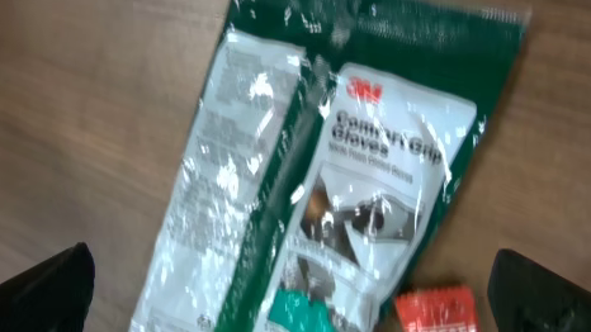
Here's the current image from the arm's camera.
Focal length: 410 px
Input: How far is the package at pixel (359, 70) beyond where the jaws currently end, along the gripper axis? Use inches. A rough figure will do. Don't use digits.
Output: Four inches
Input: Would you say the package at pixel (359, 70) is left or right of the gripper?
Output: Right
